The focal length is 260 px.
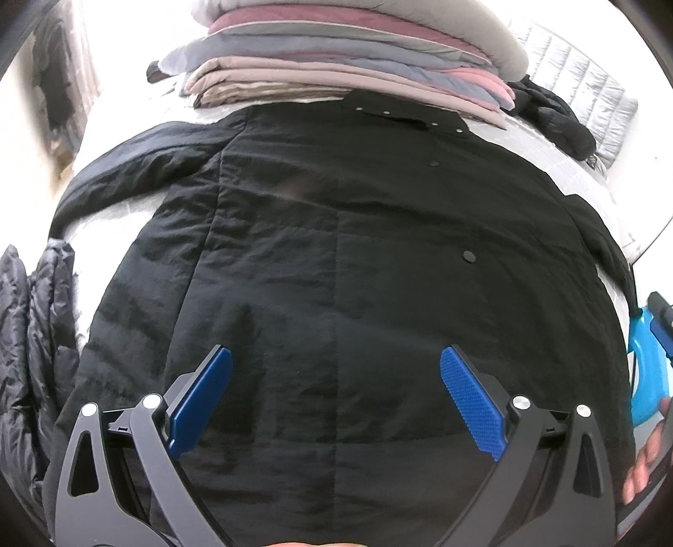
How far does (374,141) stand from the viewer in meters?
0.341

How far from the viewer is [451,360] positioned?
9.9cm

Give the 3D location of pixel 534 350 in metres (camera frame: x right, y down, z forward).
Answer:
(0.194, 0.074, 0.186)

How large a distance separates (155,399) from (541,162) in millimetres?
878

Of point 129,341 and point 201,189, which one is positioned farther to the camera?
point 201,189

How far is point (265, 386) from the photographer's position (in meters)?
0.141

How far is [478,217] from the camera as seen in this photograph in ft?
0.915

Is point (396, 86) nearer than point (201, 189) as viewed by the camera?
No

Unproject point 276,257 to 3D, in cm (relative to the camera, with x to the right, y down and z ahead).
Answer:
(-4.6, -1.4, 21.0)

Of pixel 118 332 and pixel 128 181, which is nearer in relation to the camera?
pixel 118 332

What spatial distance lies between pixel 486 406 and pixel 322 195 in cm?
23.6

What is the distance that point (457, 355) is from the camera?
0.097 meters

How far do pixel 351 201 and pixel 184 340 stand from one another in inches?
7.92

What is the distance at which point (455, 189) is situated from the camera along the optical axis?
30.3cm

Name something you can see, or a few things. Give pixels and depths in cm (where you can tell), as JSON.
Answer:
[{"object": "dark puffy jacket", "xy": [38, 337]}, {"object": "large black padded coat", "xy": [337, 253], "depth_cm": 22.2}]

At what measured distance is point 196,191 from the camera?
8.94 inches

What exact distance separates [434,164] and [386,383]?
0.313 m

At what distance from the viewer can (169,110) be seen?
0.452 m
